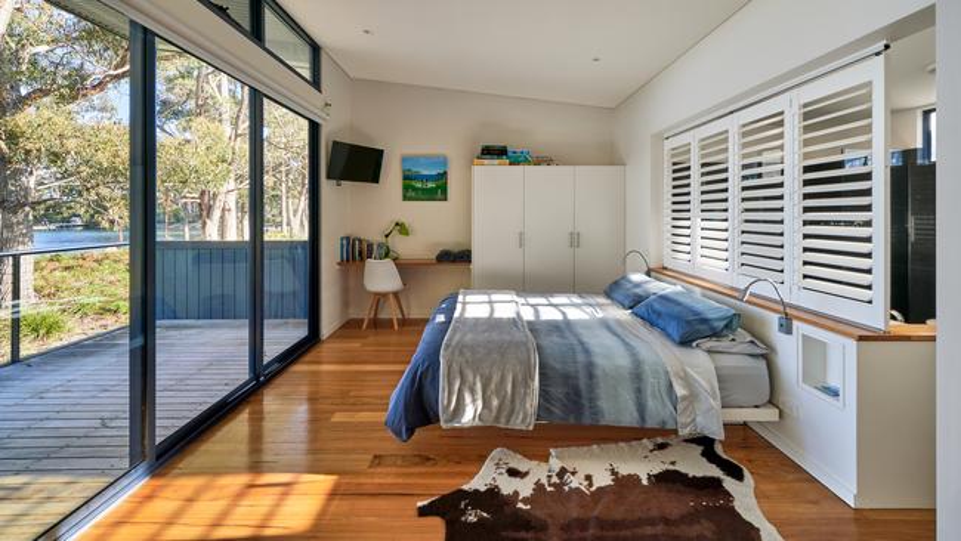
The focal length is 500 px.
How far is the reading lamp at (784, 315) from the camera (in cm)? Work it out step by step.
Endpoints: (743, 289), (792, 330)
True size ≈ 33.6 cm
Size in the image = √((792 − 743)² + (330 − 289)²) = 64 px
Depth = focal length × true size / size in the image = 500 × 33.6 / 64 = 262.5 cm
